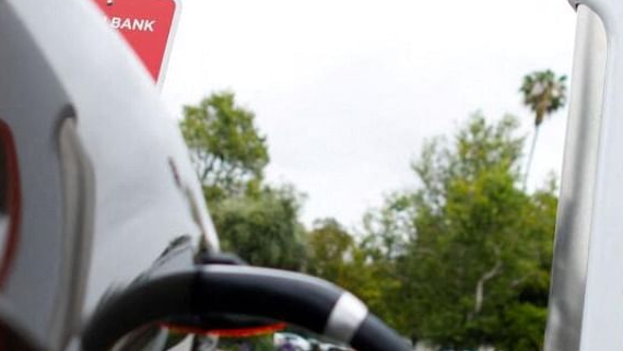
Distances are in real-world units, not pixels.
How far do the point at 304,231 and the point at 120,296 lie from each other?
48783 millimetres

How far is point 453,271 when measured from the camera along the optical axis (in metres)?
48.7

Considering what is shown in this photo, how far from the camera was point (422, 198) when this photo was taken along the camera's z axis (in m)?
50.9

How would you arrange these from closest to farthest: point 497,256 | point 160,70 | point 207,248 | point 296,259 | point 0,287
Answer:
point 0,287 < point 207,248 < point 160,70 < point 296,259 < point 497,256

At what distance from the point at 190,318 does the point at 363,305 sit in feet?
0.38

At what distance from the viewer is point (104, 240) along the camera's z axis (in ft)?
2.39

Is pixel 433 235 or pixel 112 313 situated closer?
pixel 112 313

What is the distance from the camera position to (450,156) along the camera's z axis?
50037 mm

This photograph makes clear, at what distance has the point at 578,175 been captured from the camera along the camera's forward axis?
1992 millimetres

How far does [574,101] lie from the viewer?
204cm

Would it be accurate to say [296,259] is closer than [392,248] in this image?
Yes

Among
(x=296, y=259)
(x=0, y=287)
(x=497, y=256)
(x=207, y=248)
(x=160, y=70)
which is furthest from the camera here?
(x=497, y=256)

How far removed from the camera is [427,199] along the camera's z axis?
5074 cm

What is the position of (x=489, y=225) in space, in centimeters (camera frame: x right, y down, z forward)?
(658, 187, 4685)

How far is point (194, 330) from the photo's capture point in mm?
866

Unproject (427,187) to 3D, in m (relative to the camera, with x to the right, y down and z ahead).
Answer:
(4.67, 0.48, 50.72)

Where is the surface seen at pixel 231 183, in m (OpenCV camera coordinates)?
(-3.38, 0.32, 53.99)

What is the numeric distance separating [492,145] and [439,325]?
290 inches

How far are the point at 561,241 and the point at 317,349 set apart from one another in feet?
180

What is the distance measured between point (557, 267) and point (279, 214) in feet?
116

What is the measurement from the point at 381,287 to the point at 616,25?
1973 inches

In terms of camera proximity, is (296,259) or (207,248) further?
(296,259)

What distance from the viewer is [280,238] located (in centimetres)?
3697
